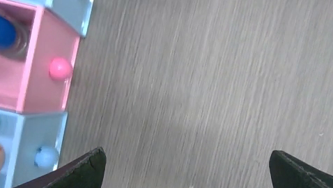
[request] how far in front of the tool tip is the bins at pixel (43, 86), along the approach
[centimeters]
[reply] Projected onto the approach axis, the distance from the fingertips to the bins at pixel (43, 86) comes to 7.5 cm.
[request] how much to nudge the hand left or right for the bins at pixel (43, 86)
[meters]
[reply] With respect to the gripper tips, the lateral displacement of the bins at pixel (43, 86) is 0.115 m to the left.
